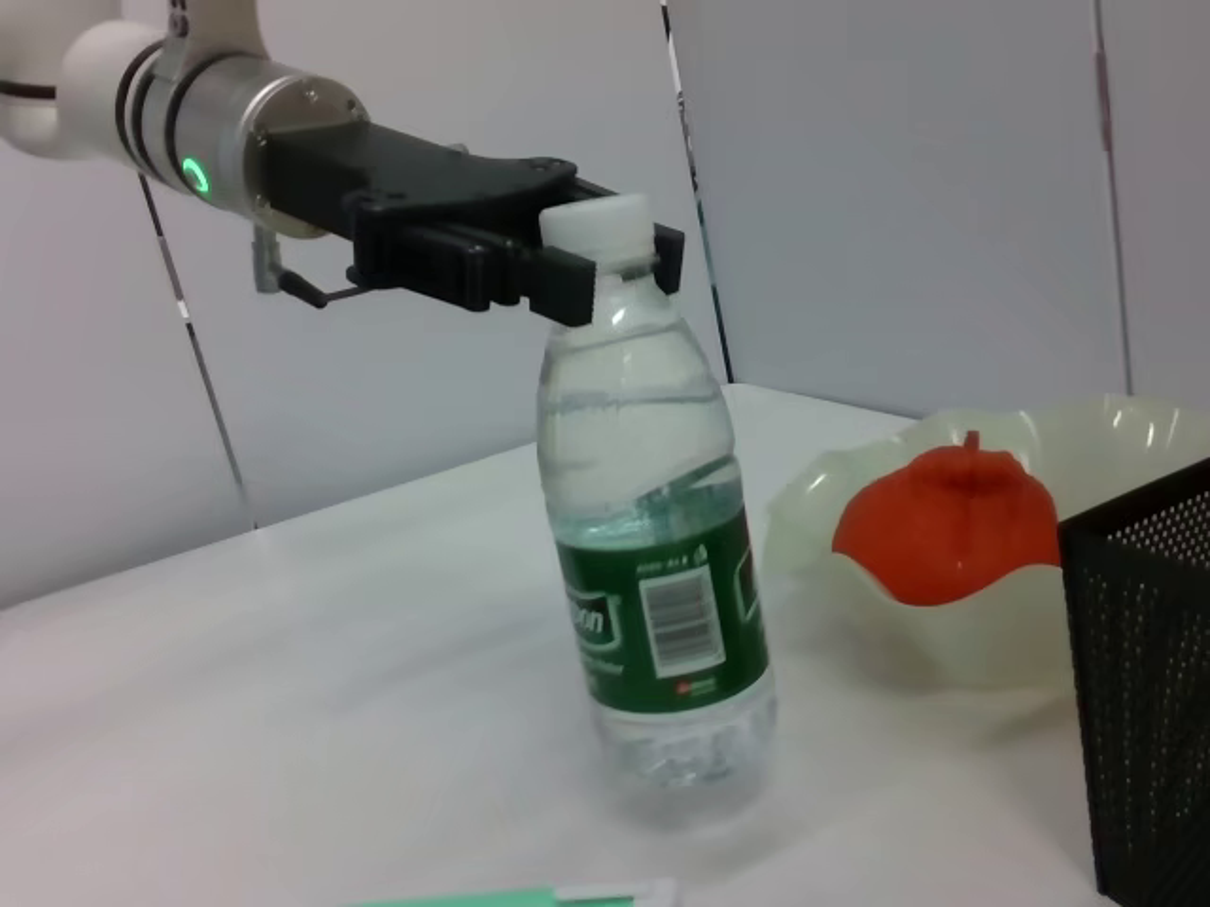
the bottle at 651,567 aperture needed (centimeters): 6.0
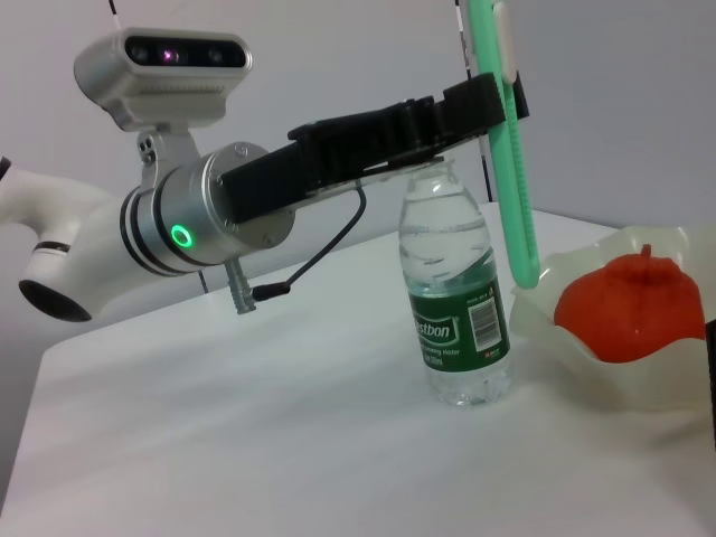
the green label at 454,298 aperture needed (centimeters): 5.6
